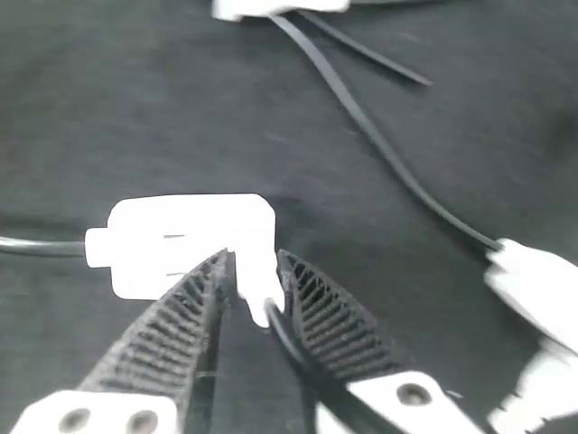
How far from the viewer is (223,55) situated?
13.8cm

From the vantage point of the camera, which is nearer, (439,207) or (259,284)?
(259,284)

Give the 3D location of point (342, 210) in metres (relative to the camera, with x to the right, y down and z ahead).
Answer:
(0.021, 0.000, 0.146)

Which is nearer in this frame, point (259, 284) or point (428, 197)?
point (259, 284)

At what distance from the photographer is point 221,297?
11.0 cm

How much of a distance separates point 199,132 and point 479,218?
10.5cm

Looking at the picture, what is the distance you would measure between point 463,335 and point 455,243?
0.115 ft

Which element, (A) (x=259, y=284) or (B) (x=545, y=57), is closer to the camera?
(A) (x=259, y=284)

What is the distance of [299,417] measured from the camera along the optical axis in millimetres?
151

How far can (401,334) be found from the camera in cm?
15.2

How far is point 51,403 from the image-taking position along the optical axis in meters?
0.073

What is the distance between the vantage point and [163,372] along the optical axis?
83 millimetres

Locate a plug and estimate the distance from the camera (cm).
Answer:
(181, 240), 13.3 cm

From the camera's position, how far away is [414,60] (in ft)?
0.472

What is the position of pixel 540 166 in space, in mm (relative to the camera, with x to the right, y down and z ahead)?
(94, -16, 151)

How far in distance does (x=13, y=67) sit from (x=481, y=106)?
0.523 feet

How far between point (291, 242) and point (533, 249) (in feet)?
0.295

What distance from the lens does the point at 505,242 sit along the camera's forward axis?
0.496ft
